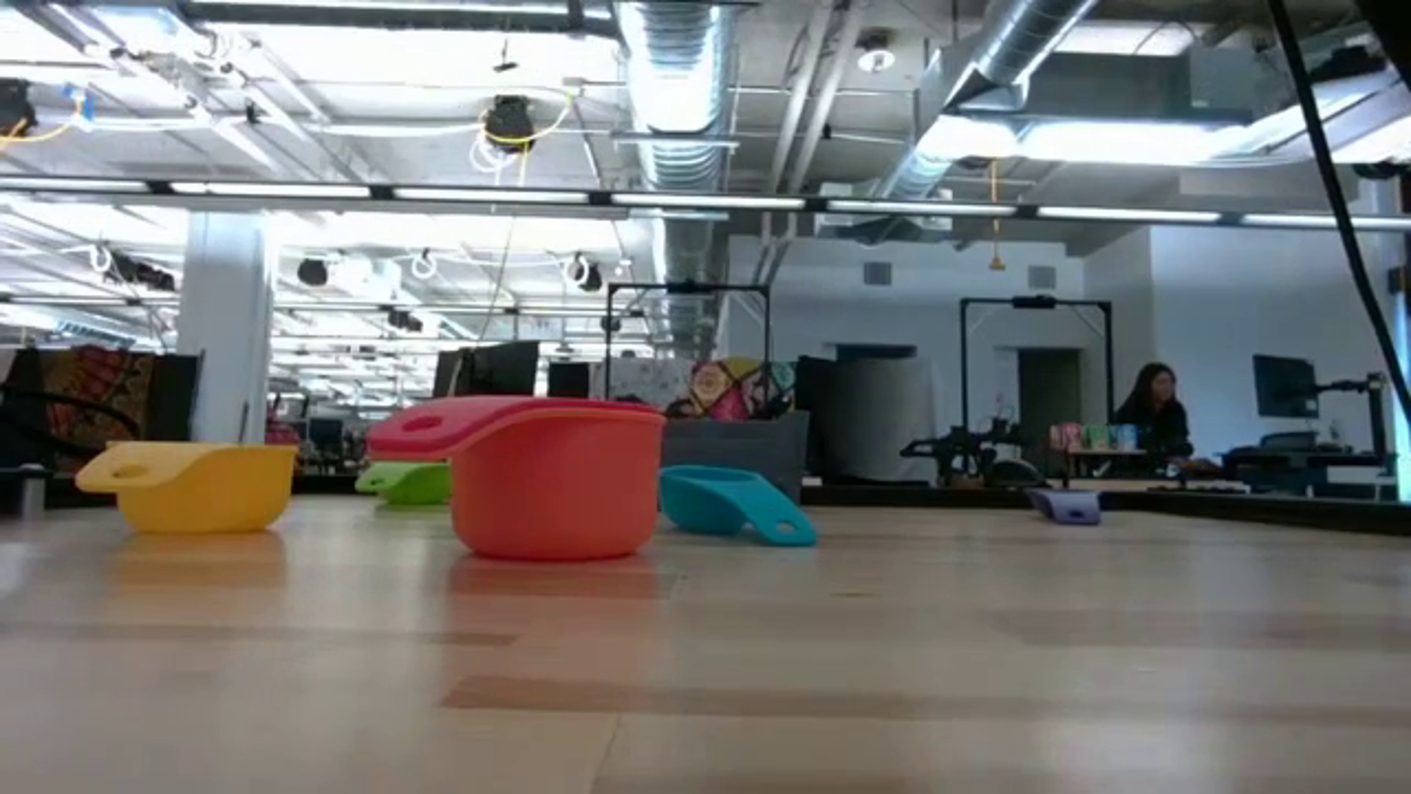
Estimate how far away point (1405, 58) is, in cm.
33.1
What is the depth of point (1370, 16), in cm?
32.8
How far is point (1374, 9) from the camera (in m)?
0.326
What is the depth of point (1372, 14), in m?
0.327
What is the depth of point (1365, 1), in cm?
32.5
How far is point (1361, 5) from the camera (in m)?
0.328
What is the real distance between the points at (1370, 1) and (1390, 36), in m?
0.020
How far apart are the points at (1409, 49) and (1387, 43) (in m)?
0.009
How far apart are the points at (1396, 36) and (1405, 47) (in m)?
0.007
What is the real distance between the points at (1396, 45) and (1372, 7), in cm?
2.2
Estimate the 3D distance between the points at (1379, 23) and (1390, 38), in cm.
0.9
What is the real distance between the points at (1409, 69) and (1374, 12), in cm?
3.3
